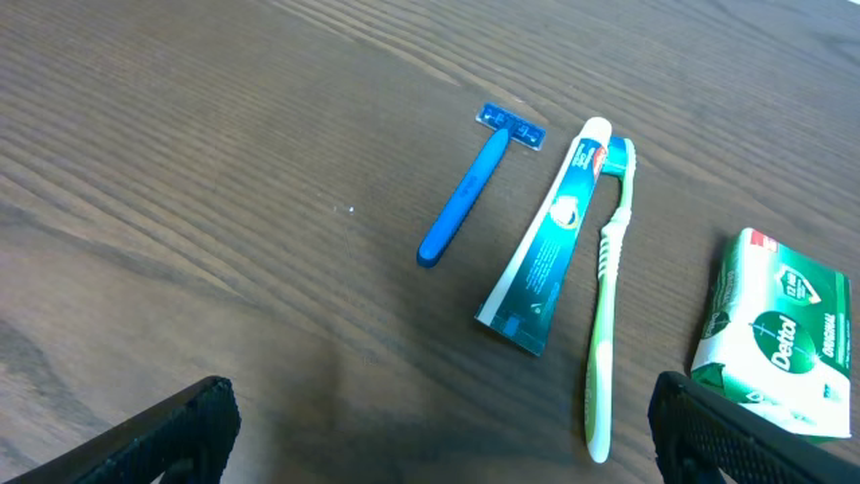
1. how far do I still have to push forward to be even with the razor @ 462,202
Ignoring sideways offset, the razor @ 462,202 is ahead of the fingertips along the gripper's axis by 14.3 cm.
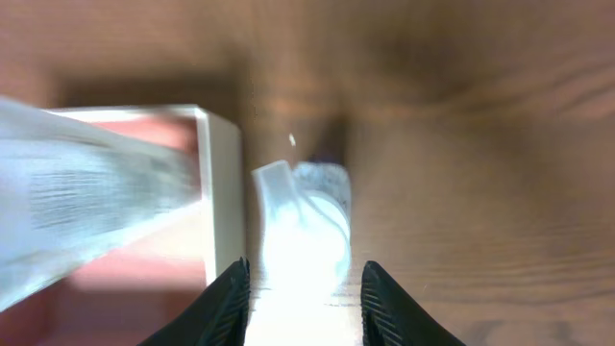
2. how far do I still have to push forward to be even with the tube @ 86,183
Ignoring sideways offset, the tube @ 86,183 is ahead of the fingertips along the gripper's axis by 4.4 cm.
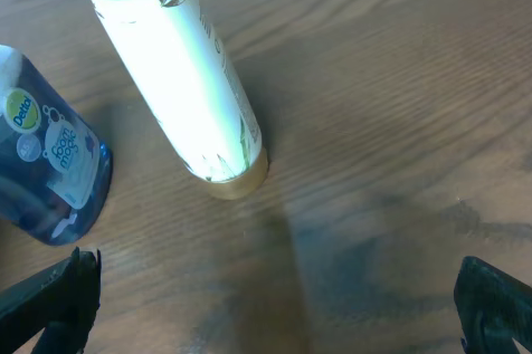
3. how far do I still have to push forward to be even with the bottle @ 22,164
Ignoring sideways offset, the bottle @ 22,164 is ahead of the fingertips along the gripper's axis by 9.2 cm.
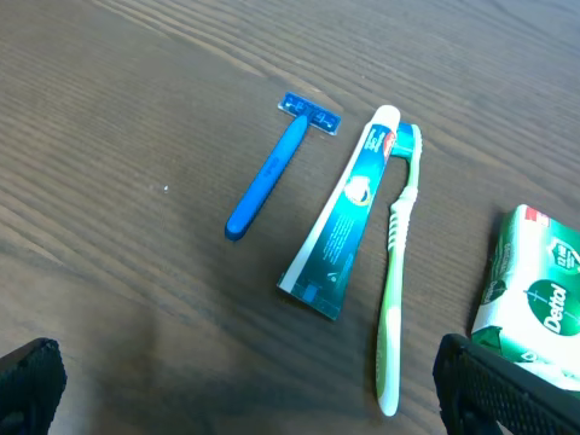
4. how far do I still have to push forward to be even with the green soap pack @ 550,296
Ignoring sideways offset, the green soap pack @ 550,296 is ahead of the fingertips along the gripper's axis by 8.2 cm.
